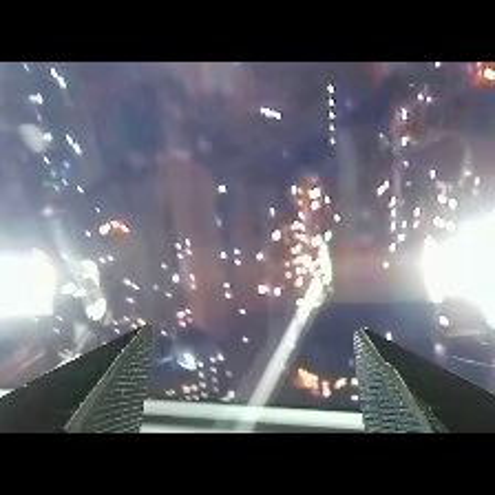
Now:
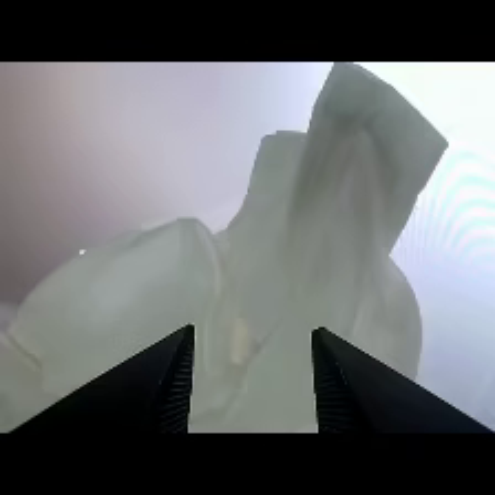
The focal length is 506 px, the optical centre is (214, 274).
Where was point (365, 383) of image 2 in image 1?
on the gripper
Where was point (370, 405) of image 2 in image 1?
on the gripper
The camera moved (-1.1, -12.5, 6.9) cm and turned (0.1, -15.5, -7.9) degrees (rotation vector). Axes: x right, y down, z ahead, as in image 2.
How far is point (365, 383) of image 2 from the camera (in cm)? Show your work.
In image 1: it moves with the camera, so can't triangulate
Depth ≈ 12.7 cm
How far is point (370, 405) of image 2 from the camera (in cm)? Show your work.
In image 1: it moves with the camera, so can't triangulate
Depth ≈ 12.0 cm
